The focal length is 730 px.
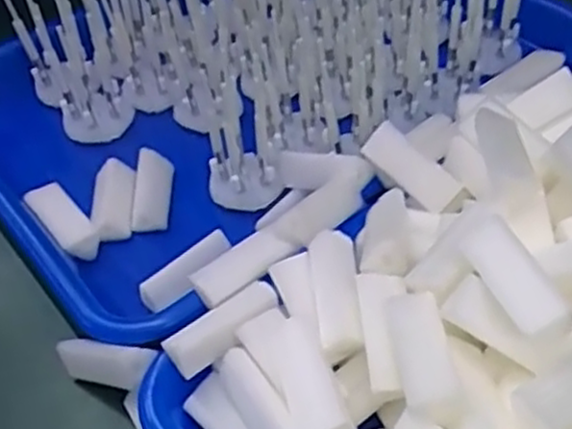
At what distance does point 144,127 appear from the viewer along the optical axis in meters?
0.43

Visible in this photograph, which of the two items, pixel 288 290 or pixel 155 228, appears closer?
pixel 288 290

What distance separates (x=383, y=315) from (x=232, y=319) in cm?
6.1

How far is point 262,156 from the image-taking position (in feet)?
1.20

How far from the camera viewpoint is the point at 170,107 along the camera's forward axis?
0.44 meters

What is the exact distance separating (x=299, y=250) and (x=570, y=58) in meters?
0.20

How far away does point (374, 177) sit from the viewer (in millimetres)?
340

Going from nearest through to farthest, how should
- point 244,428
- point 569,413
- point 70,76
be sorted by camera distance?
1. point 569,413
2. point 244,428
3. point 70,76

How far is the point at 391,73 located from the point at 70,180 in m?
0.19

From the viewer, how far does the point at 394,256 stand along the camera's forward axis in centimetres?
28.2

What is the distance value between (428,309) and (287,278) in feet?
0.20

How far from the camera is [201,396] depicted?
287 millimetres

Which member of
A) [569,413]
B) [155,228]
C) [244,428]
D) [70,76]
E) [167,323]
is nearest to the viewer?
[569,413]

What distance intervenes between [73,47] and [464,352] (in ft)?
0.90

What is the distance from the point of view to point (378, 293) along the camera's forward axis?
0.27 metres

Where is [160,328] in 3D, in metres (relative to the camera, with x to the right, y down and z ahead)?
(-0.052, 0.047, 0.304)

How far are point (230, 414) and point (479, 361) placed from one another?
94 millimetres

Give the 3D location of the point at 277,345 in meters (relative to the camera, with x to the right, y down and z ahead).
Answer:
(-0.003, 0.049, 0.274)

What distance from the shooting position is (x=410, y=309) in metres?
0.26

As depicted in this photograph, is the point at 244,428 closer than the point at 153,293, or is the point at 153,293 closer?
the point at 244,428

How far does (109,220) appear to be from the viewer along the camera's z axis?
368 mm

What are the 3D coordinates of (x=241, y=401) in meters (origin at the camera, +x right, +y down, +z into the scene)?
(-0.016, 0.070, 0.274)
